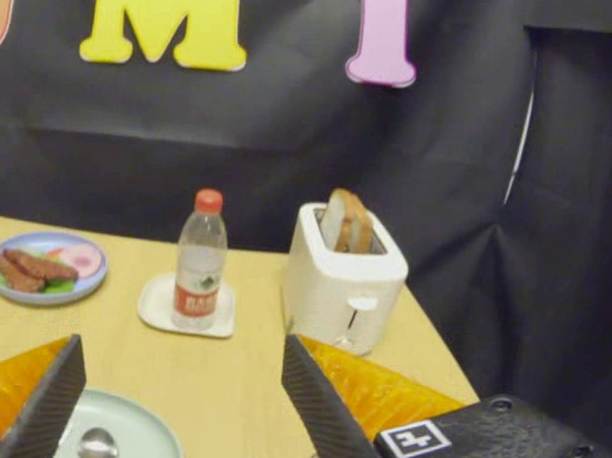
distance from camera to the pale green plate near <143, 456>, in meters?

approximately 0.319 meters

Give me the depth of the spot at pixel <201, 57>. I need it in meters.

approximately 0.694 meters

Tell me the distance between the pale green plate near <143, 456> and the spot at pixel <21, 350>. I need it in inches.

approximately 8.9 inches

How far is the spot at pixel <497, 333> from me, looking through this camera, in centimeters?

approximately 87.3 centimeters

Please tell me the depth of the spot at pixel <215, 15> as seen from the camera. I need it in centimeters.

approximately 66.3 centimeters

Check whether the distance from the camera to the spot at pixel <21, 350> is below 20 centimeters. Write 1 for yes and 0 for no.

0

